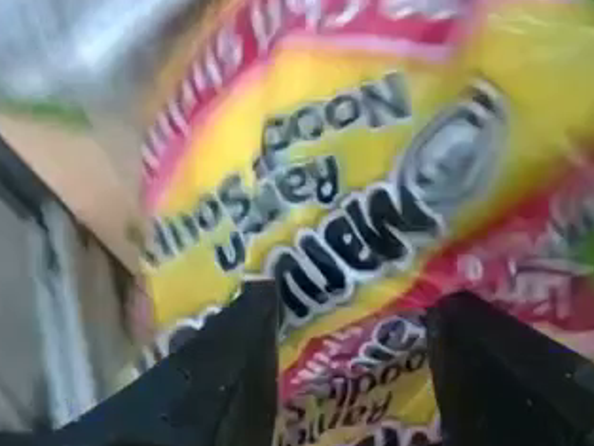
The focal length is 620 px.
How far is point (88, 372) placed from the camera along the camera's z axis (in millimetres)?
212

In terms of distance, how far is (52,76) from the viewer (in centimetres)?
20.5

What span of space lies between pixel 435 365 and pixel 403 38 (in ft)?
0.220

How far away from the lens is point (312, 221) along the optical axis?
133mm

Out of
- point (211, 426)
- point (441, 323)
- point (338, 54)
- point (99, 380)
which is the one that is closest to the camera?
point (211, 426)

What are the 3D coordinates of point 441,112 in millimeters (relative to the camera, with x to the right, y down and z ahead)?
(30, -23, 127)

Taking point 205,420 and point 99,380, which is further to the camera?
point 99,380

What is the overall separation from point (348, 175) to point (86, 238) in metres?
0.139

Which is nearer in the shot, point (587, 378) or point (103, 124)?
point (587, 378)

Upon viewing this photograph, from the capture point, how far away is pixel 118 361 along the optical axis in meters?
0.221

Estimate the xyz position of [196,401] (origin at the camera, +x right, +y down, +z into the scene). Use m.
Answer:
(-0.010, 0.018, 0.064)

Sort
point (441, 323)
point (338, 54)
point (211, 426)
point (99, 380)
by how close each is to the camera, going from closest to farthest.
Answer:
point (211, 426) < point (441, 323) < point (338, 54) < point (99, 380)

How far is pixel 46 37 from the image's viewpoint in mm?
200

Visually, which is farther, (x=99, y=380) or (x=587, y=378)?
(x=99, y=380)

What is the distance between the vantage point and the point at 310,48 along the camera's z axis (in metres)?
0.132

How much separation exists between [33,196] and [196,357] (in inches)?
7.19

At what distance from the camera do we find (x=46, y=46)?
7.93 inches

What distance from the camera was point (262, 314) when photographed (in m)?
0.090

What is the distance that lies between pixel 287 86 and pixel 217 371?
0.259 feet

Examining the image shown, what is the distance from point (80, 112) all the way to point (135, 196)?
3.5cm

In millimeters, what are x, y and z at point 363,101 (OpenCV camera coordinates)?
(14, -26, 129)

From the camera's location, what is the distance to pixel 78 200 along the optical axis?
0.230m

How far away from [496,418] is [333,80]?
78 millimetres
